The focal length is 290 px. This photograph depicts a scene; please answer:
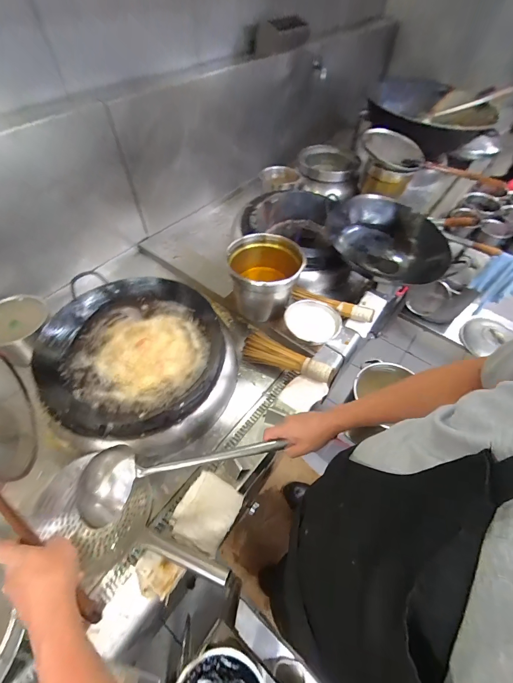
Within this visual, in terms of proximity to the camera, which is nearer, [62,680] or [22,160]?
[62,680]

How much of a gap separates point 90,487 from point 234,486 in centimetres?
29.1

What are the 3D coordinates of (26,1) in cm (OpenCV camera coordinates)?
(-54.0, -79.7, 68.2)

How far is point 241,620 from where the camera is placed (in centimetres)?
92.4

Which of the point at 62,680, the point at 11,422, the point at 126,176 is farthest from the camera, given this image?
the point at 126,176

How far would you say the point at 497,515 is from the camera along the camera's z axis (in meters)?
0.17

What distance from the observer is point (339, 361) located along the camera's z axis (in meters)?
0.87

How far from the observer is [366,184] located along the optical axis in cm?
143.5

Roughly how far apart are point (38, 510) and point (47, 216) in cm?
91.9

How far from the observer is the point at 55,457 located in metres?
0.74

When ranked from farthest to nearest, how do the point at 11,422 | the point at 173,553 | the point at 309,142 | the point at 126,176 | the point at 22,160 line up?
the point at 309,142 → the point at 126,176 → the point at 22,160 → the point at 11,422 → the point at 173,553

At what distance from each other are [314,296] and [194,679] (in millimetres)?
943

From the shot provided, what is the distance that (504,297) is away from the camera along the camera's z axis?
122.8cm

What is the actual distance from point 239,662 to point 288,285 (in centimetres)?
77.0

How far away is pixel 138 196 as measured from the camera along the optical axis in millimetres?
1625

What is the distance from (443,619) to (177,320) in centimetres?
75.2

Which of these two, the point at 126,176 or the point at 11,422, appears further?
the point at 126,176

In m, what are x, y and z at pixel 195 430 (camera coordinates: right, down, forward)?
(-0.156, 0.227, 0.739)

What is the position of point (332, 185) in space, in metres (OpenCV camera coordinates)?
(0.365, -0.753, 1.403)

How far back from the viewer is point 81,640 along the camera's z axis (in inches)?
11.43

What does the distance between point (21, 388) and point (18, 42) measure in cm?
88.8

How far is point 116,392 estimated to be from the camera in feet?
2.23
